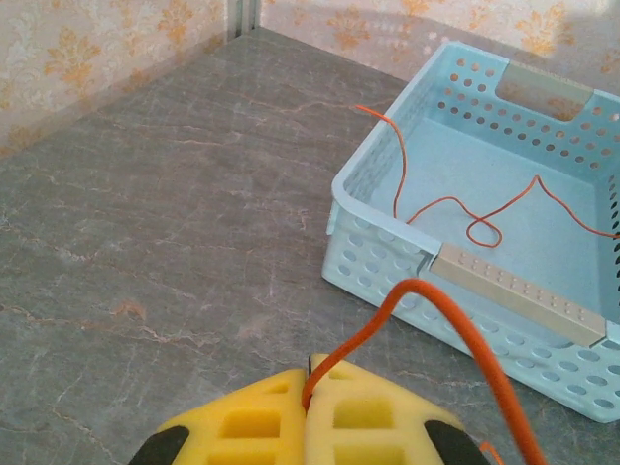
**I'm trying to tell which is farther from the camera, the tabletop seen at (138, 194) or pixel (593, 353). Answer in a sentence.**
Comparing pixel (593, 353) and the tabletop seen at (138, 194), the more distant object is the tabletop seen at (138, 194).

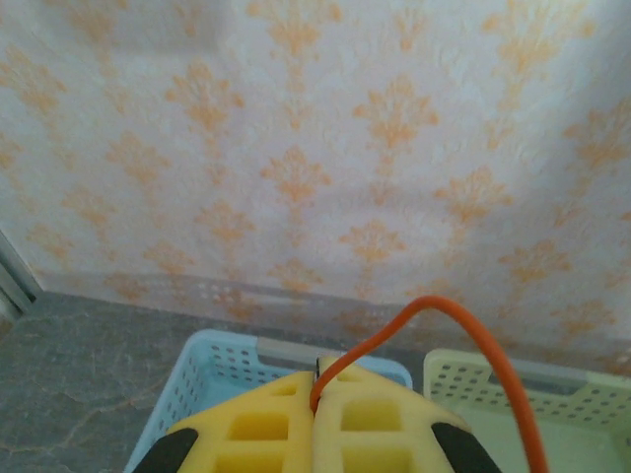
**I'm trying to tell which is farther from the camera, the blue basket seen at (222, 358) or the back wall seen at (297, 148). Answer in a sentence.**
Comparing the back wall seen at (297, 148) and the blue basket seen at (222, 358), the more distant object is the blue basket.

